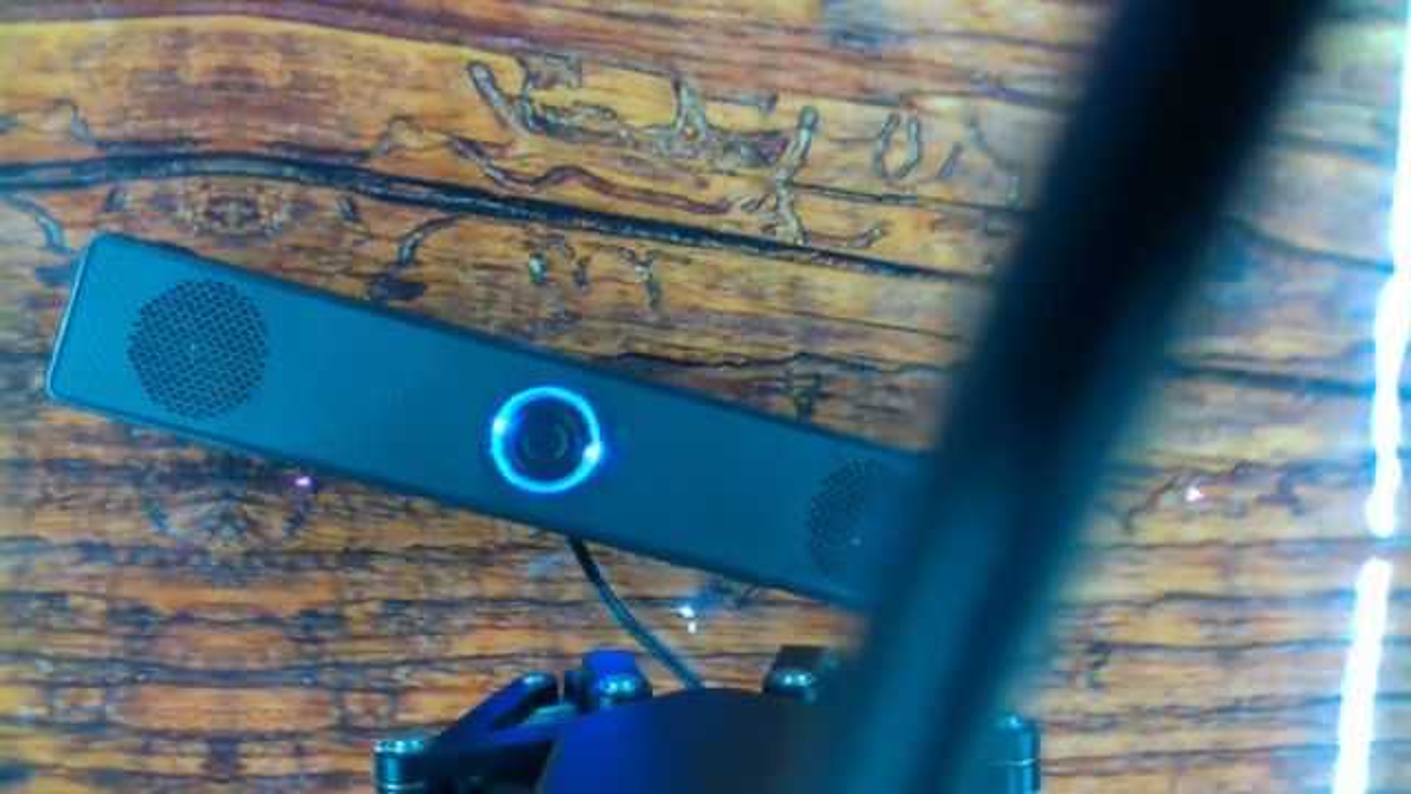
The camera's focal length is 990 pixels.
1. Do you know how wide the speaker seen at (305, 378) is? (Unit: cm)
It's about 5.8 centimetres across.
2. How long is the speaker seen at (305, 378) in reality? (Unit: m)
Estimated 0.281 metres.
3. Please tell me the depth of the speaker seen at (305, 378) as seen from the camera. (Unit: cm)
Roughly 32.7 centimetres from the viewpoint.
